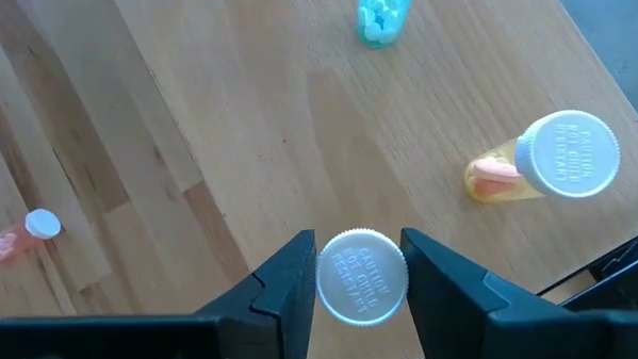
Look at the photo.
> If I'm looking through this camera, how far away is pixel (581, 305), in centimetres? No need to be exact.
12 centimetres, roughly.
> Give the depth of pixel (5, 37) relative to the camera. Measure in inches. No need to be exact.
Estimated at 14 inches.
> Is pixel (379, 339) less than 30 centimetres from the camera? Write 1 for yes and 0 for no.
1
